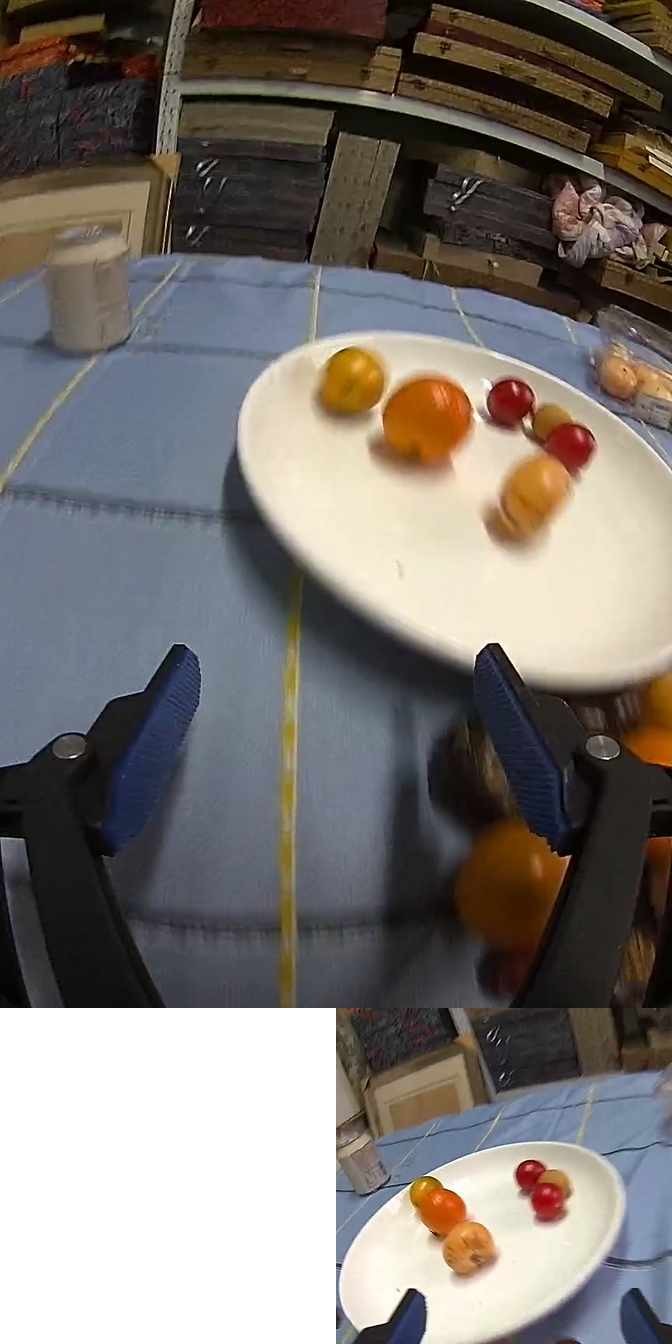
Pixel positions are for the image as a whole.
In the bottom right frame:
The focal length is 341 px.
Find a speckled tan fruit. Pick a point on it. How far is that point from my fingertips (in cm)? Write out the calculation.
Where the fingertips would meet: at (525, 1302), depth ~ 12.9 cm
Speckled tan fruit: at (468, 1246), depth ~ 26.1 cm
Forward = object depth - fingertip depth = 26.1 - 12.9 = 13.2 cm
Right of the fingertips ~ -4.3 cm
Down from the fingertips ~ -0.7 cm
Total distance = sqrt(forward**2 + right**2 + down**2) = sqrt(13.2**2 + (-4.3)**2 + (-0.7)**2) = 13.9 cm
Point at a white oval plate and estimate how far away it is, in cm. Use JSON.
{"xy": [395, 1265], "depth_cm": 31.0}
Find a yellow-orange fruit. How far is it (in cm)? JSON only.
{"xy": [424, 1189], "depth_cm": 31.2}
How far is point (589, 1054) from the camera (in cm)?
123.0
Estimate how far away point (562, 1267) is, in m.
0.244
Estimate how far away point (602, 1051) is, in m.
1.203
